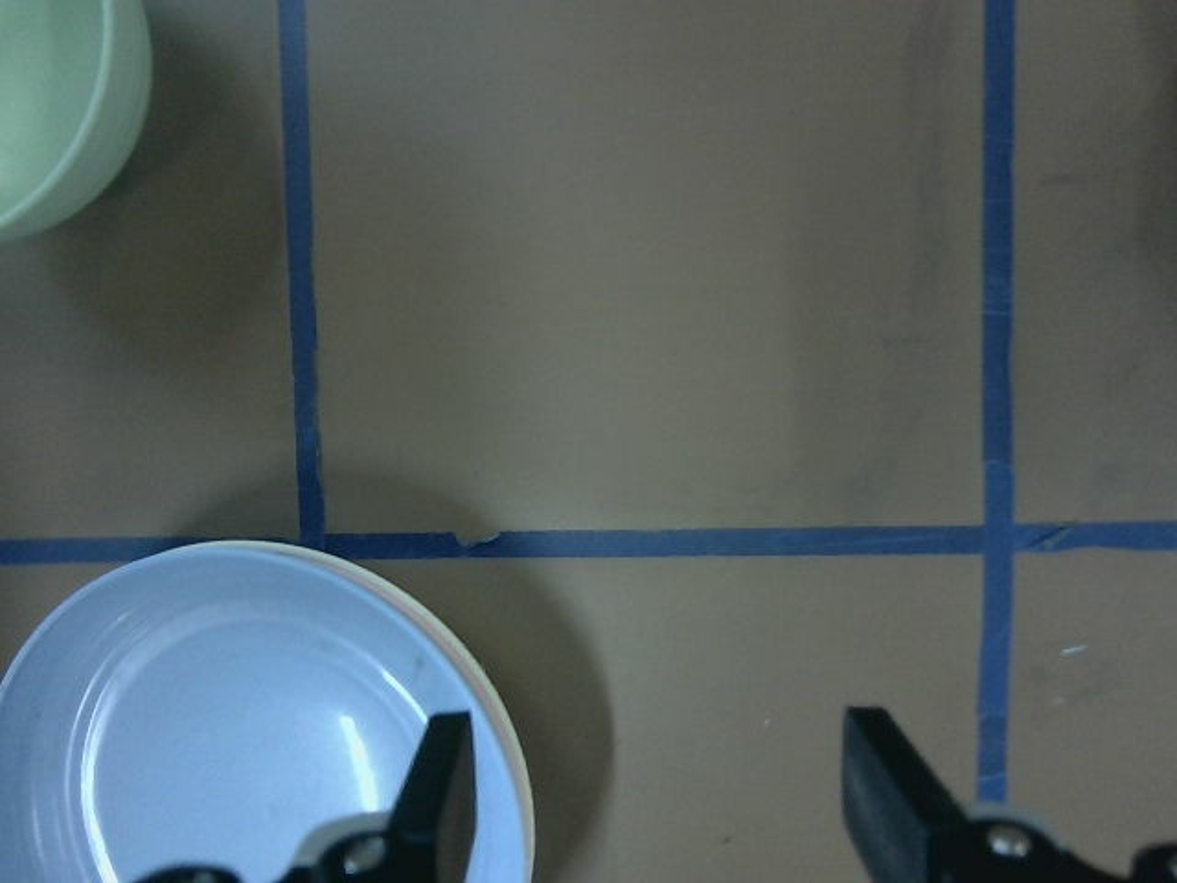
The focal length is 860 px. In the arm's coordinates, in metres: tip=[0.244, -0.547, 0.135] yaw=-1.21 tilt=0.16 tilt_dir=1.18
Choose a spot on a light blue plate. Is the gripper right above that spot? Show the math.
Light blue plate: pixel (223, 699)
Going straight down, the gripper lands at: (676, 601)
Gap right in the image ≈ -0.167 m
Gap up in the image ≈ -0.034 m
Image right, in the arm's axes = (cos(yaw), sin(yaw)) = (cos(-1.21), sin(-1.21)) = (0.353, -0.936)
Image up, in the arm's axes = (-sin(yaw), cos(yaw)) = (0.936, 0.353)
Move = gap right · image right + gap up · image up = -0.167 · (0.353, -0.936) + (-0.034) · (0.936, 0.353) = (-0.091, 0.144) m
Goal = tip + move = (0.244, -0.547) + (-0.091, 0.144) = (0.153, -0.403) m
Length of the move = √((-0.091)² + 0.144²) = 0.170 m
Lined up (within 0.02 m)? 0.170 ≥ 0.02, so no
